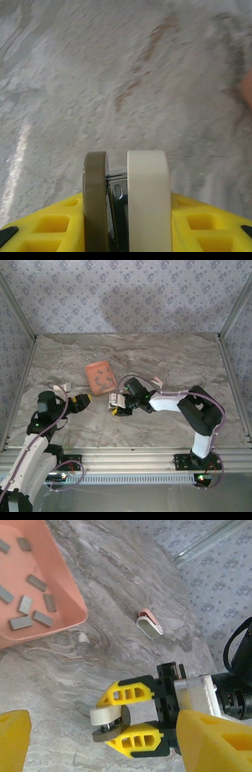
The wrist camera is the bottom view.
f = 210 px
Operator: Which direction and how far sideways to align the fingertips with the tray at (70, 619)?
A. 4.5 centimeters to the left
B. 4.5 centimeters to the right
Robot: A
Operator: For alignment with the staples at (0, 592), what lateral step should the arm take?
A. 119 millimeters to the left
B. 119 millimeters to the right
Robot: A
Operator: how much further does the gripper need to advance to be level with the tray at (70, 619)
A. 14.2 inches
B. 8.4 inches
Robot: B
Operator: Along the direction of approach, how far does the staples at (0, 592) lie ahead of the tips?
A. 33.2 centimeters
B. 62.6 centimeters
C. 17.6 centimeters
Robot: C
